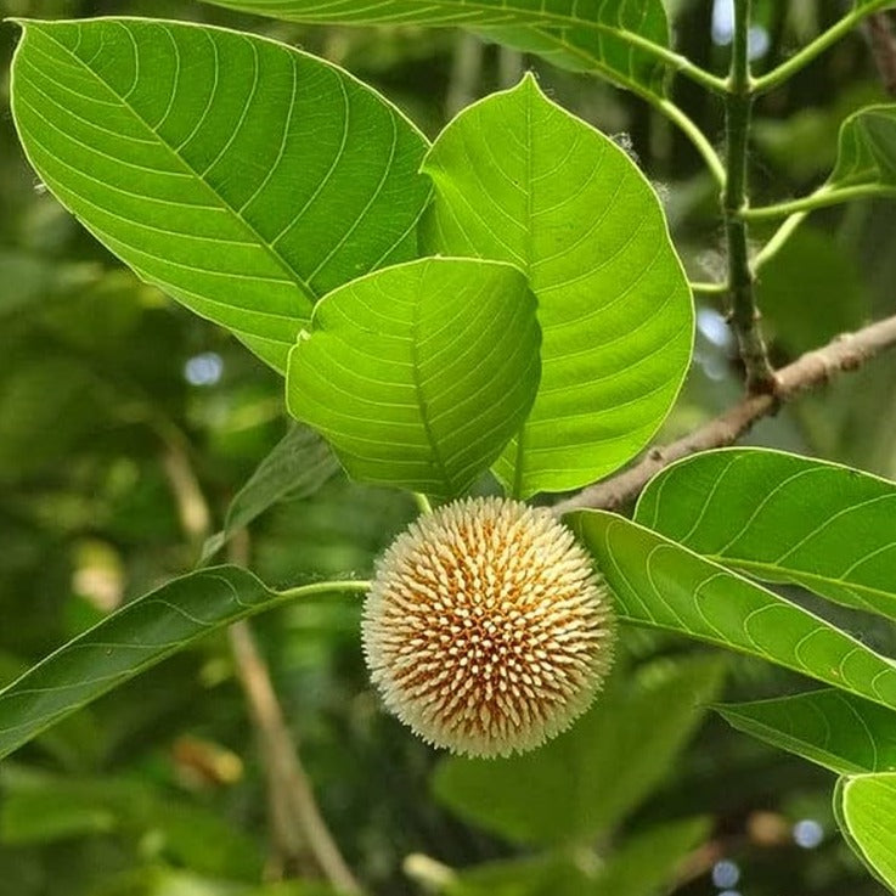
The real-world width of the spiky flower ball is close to 4.9 cm.
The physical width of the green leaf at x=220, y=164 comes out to 5.4 cm.
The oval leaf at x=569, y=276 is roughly 4.7 cm across.
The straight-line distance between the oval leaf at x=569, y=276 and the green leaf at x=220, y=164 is 7.4 cm.
